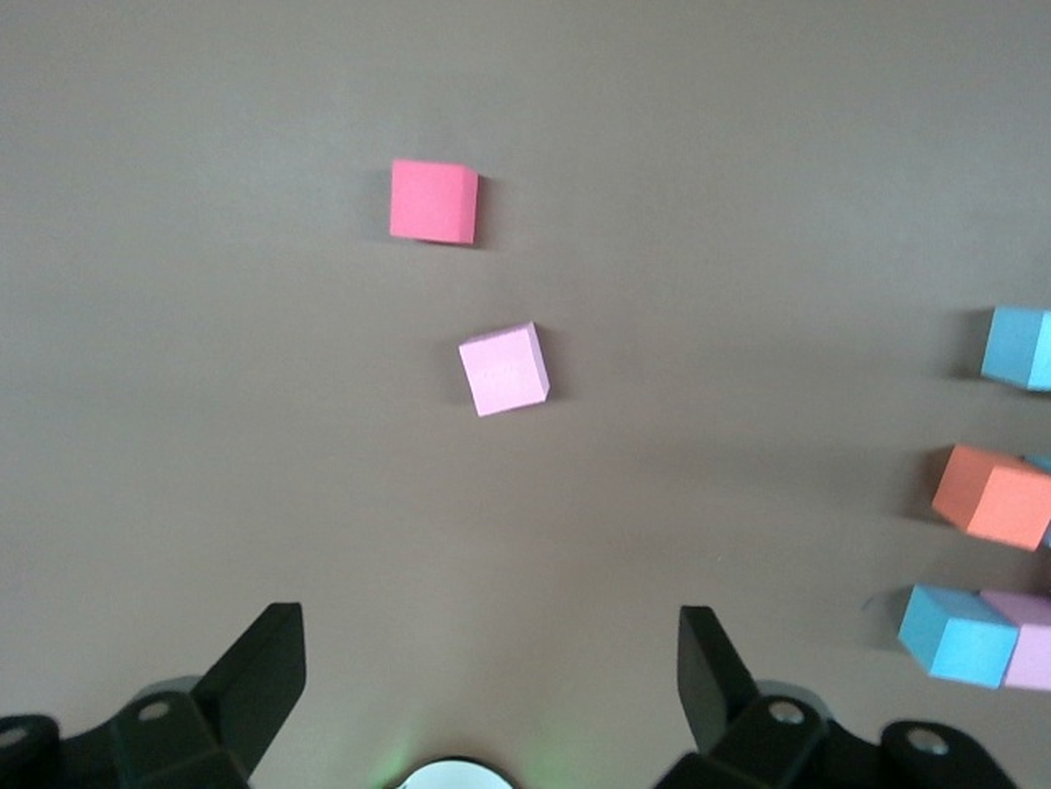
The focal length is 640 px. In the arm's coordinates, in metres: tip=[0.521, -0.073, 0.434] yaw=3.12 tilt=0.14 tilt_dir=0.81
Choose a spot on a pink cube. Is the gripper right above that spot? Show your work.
Pink cube: pixel (501, 360)
Spot straight below the gripper: (562, 379)
Error right in the image: about -0.049 m
Error up in the image: about 0.026 m
Image right, in the arm's axes = (cos(yaw), sin(yaw)) = (cos(3.12), sin(3.12)) = (-1.000, 0.022)
Image up, in the arm's axes = (-sin(yaw), cos(yaw)) = (-0.022, -1.000)
Move = error right * image right + error up * image up = -0.049 * (-1.000, 0.022) + 0.026 * (-0.022, -1.000) = (0.048, -0.027) m
New position = tip + move = (0.521, -0.073) + (0.048, -0.027) = (0.569, -0.100) m
Length of the move = sqrt(0.048^2 + (-0.027)^2) = 0.055 m
Lined up (within 0.02 m)? 0.055 >= 0.02, so no
